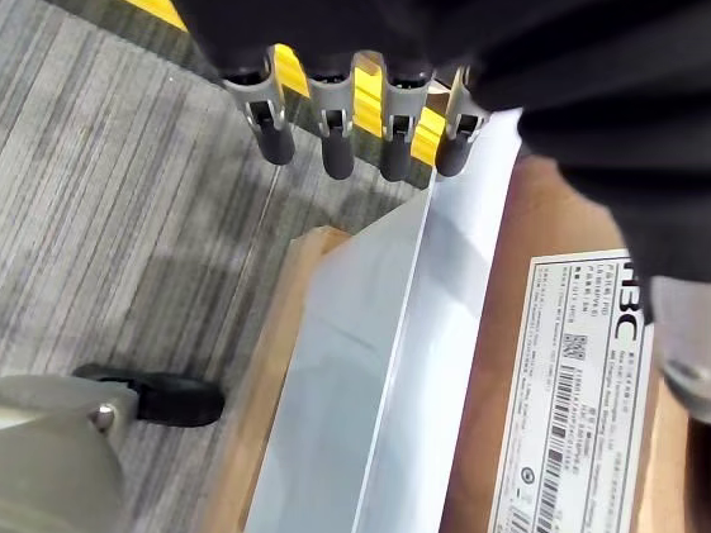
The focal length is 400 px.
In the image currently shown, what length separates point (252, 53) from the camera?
3.55 inches

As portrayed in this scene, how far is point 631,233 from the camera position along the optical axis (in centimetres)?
6.3

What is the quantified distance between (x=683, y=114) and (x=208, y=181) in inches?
24.37

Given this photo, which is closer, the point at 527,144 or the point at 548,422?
the point at 527,144

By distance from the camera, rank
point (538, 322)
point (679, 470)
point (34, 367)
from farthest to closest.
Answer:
point (34, 367)
point (538, 322)
point (679, 470)

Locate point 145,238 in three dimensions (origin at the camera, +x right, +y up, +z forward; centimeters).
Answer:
(-29.5, 3.9, 56.9)

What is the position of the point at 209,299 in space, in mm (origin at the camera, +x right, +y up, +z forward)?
(-217, -50, 597)

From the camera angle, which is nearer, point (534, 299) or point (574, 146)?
point (574, 146)

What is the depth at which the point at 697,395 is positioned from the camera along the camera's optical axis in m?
0.066

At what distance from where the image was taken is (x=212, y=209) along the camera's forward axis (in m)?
0.600

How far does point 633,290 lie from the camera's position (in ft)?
0.426

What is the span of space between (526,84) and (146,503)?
27.47 inches

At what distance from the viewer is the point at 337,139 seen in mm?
157

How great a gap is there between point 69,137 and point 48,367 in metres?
0.304

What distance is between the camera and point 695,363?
6.7 cm

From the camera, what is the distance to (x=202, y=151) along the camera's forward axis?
59.7 cm

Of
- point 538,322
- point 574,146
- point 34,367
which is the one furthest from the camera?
point 34,367

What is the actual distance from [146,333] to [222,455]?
8.52 inches

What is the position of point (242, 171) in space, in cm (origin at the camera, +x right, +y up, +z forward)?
(-17.2, 14.5, 61.8)

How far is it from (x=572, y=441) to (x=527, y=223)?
89mm

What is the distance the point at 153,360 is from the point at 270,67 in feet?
1.841

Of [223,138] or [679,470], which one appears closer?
[679,470]

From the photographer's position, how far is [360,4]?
0.063m
